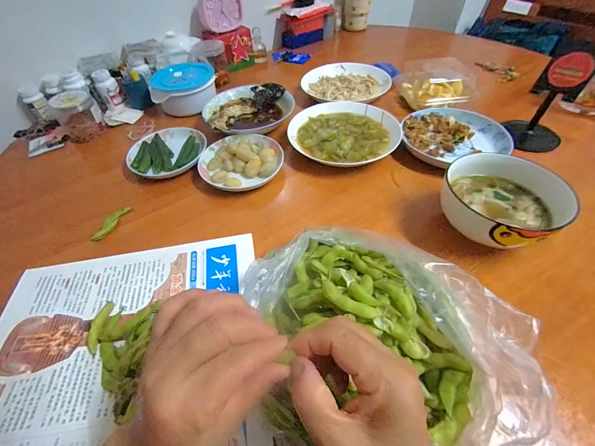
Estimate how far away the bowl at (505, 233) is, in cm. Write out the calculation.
Endpoints: (439, 200), (579, 200)
Physical size: about 18.9 cm
Size in the image = 579 - 439 = 140 px
Focal length: about 290 px
Depth = focal length * physical size / size in the image = 290 * 18.9 / 140 = 39.1 cm
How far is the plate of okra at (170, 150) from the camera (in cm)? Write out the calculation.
Endpoints: (127, 167), (206, 139)
Physical size: about 17.2 cm
Size in the image = sqrt((206 - 127)^2 + (167 - 139)^2) = 84 px
Depth = focal length * physical size / size in the image = 290 * 17.2 / 84 = 59.4 cm
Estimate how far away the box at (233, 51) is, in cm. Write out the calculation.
Endpoints: (202, 39), (250, 31)
Physical size: about 15.2 cm
Size in the image = sqrt((250 - 202)^2 + (39 - 31)^2) = 49 px
Depth = focal length * physical size / size in the image = 290 * 15.2 / 49 = 90.0 cm
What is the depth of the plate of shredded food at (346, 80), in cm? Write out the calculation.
Endpoints: (300, 82), (392, 83)
Physical size: about 22.7 cm
Size in the image = sqrt((392 - 300)^2 + (83 - 82)^2) = 92 px
Depth = focal length * physical size / size in the image = 290 * 22.7 / 92 = 71.6 cm
